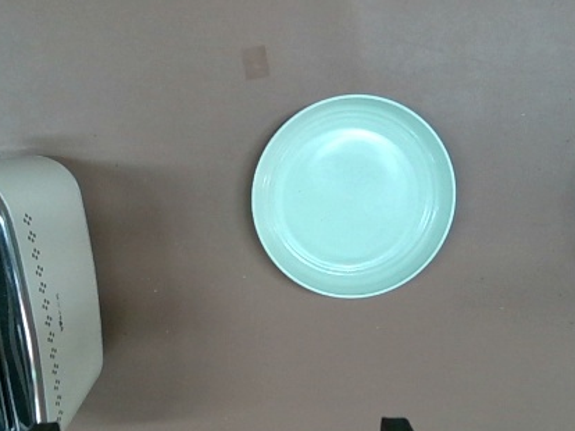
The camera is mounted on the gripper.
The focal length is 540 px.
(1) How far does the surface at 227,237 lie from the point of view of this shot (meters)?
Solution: 0.548 m
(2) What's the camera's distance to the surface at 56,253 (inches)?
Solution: 16.8 in
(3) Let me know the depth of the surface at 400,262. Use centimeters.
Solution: 55.1 cm
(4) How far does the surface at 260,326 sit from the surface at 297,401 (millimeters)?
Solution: 96 mm
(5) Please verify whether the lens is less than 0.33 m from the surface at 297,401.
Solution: No
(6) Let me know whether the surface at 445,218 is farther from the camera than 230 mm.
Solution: Yes
